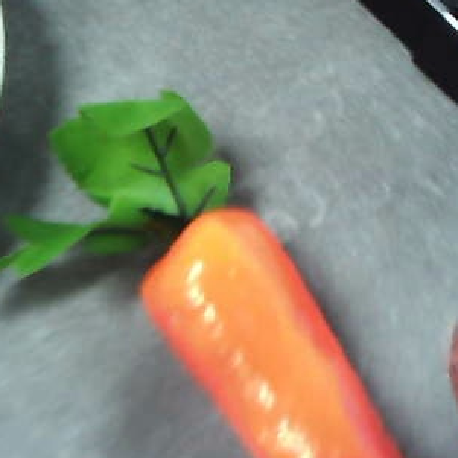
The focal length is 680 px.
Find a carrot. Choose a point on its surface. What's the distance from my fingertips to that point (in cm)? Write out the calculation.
Where the fingertips would meet: at (215, 337), depth ≈ 13.4 cm
Carrot: at (236, 312), depth ≈ 17.0 cm
Ahead = object depth − fingertip depth = 17.0 − 13.4 = 3.6 cm
Right of the fingertips ≈ 0.5 cm
Down from the fingertips ≈ 0.1 cm
Straight-line distance = √(ahead² + right² + down²) = √(3.6² + 0.5² + 0.1²) = 3.6 cm
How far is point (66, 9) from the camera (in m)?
0.244
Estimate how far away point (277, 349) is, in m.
0.169
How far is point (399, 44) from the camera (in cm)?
25.7
